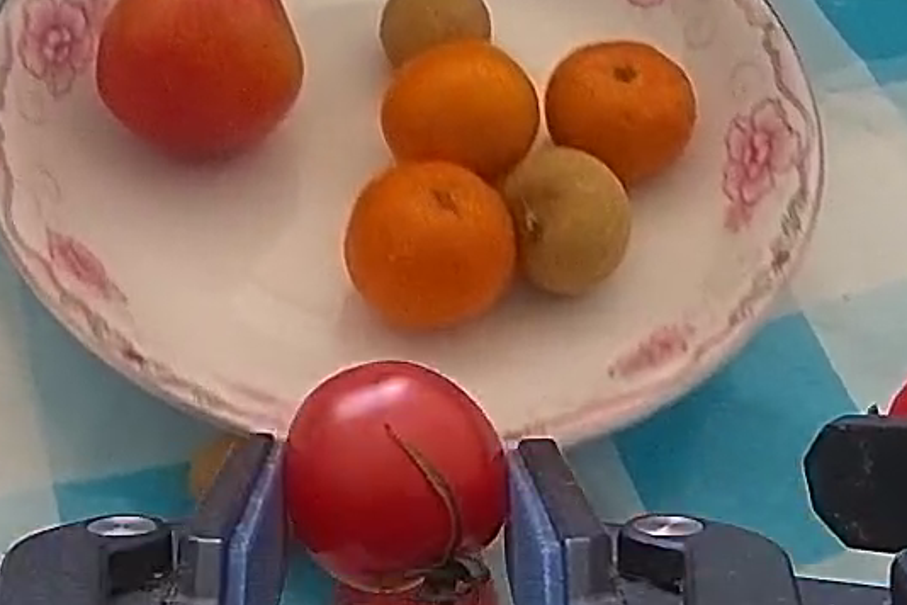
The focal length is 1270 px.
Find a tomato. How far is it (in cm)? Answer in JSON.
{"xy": [389, 466], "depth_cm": 14.2}
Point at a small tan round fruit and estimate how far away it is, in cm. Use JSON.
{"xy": [568, 204], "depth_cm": 25.5}
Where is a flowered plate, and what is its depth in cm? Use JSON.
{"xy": [201, 282], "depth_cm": 26.0}
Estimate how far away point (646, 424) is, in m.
0.26
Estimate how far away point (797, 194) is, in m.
0.26
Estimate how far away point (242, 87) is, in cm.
26.4
